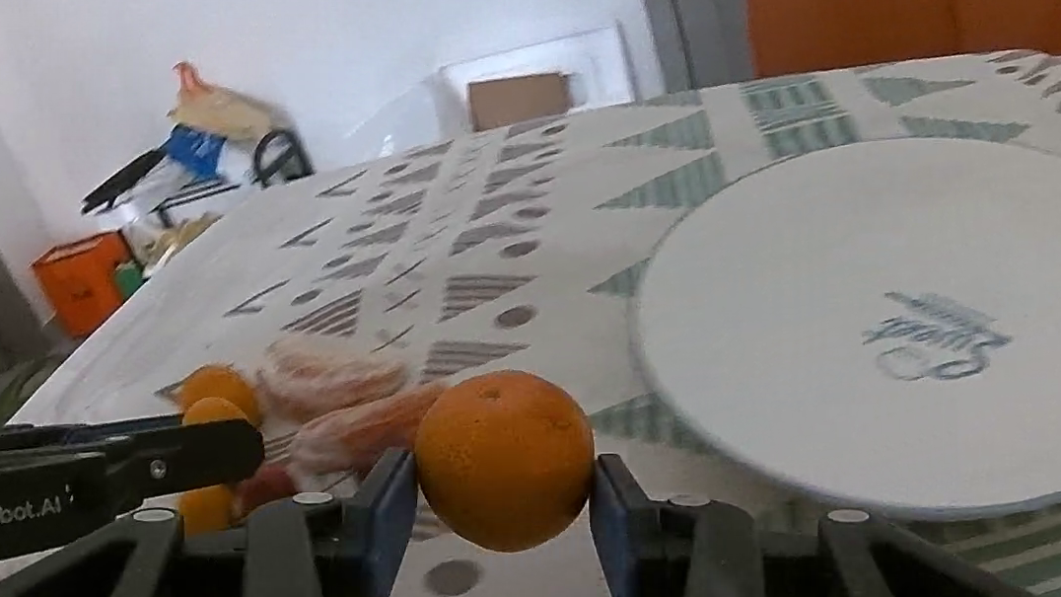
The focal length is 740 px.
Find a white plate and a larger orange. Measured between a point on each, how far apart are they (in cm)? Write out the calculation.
White plate: pixel (905, 327), depth: about 23.8 cm
Larger orange: pixel (505, 447), depth: about 12.6 cm
Gap across the image: about 14.4 cm
Depth gap = 23.8 - 12.6 = 11.2 cm
Straight-line distance = sqrt(gap across the image^2 + depth gap^2) = sqrt(14.4^2 + 11.2^2) = 18.2 cm
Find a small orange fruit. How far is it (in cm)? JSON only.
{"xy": [215, 380], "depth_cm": 30.3}
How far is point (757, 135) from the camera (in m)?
0.406
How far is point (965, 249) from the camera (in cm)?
25.2
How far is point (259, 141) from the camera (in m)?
1.815
